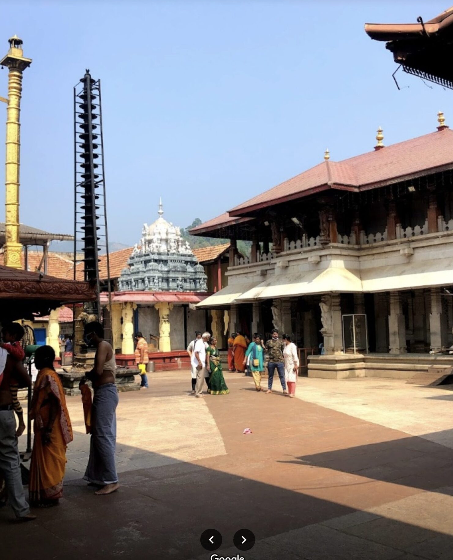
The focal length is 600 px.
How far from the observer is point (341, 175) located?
66.6ft

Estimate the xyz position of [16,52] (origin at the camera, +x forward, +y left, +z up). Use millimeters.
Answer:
(14500, 5090, 5526)

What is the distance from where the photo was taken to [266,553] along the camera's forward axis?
4.25m

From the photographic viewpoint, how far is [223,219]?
25981 mm

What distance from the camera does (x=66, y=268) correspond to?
3420 centimetres

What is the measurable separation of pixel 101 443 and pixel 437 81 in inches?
191

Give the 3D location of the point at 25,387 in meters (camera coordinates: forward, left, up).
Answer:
(5.52, 1.85, -0.99)

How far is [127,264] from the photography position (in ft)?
101

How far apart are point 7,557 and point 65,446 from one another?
62.9 inches

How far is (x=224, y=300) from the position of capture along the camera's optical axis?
24.6 metres

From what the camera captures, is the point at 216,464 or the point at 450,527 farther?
the point at 216,464

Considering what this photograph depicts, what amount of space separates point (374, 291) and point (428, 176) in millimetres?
3841

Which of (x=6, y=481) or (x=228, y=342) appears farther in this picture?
(x=228, y=342)

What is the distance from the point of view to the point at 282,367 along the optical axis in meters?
14.2

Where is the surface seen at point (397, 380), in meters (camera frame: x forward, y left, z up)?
(17.76, -5.07, -2.97)

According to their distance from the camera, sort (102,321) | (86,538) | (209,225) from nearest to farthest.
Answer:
(86,538) → (102,321) → (209,225)

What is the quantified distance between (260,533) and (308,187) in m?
15.9

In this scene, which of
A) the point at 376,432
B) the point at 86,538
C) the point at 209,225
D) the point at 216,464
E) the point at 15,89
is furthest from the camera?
the point at 209,225

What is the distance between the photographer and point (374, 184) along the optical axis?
1861 centimetres

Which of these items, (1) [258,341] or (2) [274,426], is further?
(1) [258,341]

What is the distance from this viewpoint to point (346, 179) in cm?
1976

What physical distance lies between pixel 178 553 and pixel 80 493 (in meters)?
2.05

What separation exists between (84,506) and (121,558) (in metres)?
1.44
